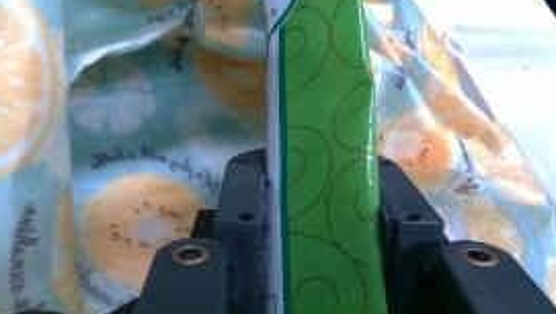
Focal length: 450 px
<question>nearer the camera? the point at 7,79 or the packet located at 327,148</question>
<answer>packet located at 327,148</answer>
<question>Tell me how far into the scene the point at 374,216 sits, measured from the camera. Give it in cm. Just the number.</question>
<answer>8</answer>
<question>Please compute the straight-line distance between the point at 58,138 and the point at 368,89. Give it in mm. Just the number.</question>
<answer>86</answer>
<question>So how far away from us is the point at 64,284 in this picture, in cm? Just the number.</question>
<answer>11</answer>
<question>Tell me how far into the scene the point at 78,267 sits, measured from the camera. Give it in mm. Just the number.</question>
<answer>138</answer>
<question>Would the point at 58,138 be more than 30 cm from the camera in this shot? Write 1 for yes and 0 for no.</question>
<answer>0</answer>
